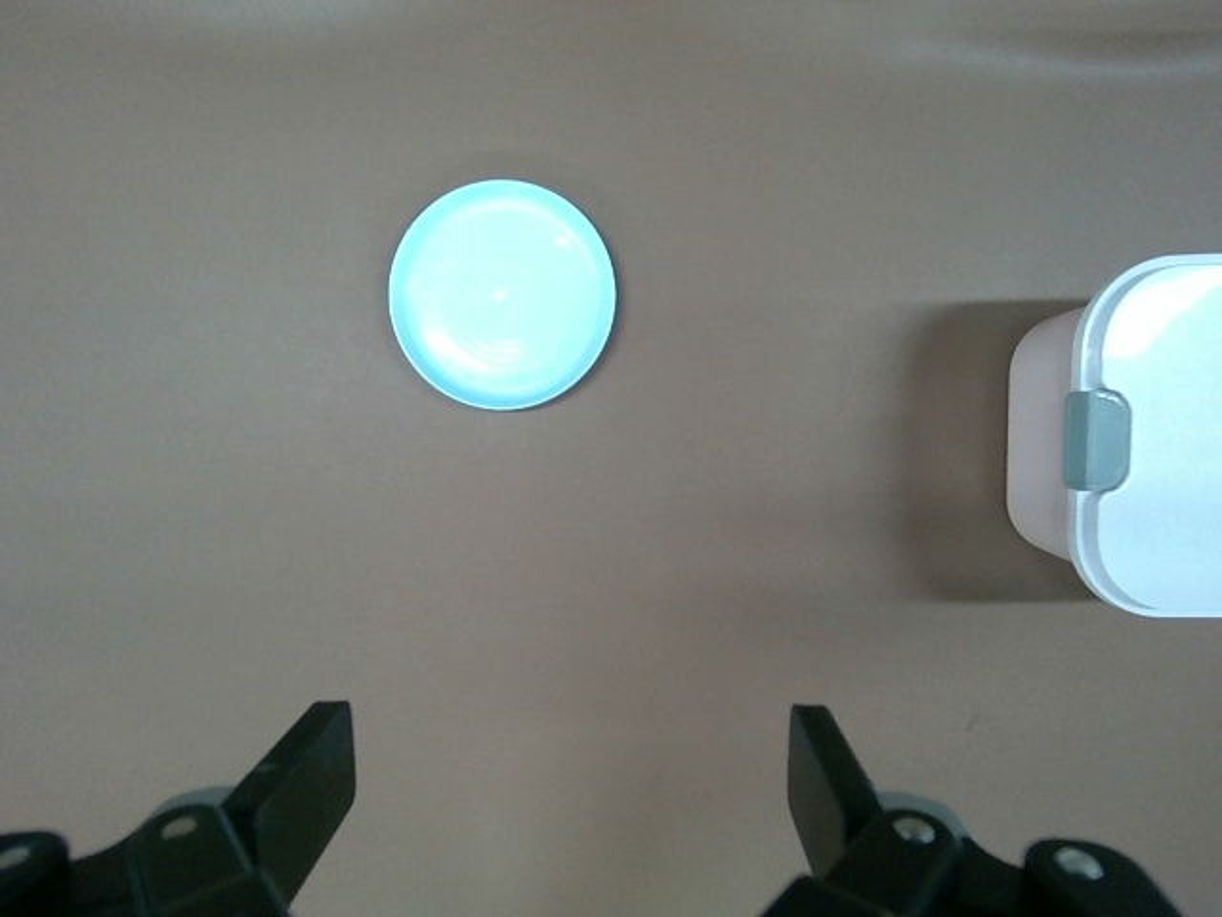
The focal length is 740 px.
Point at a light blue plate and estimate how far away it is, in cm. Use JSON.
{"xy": [503, 277], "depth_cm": 61.6}
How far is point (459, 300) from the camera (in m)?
0.618
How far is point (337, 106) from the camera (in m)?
0.610
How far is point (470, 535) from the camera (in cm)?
63.5
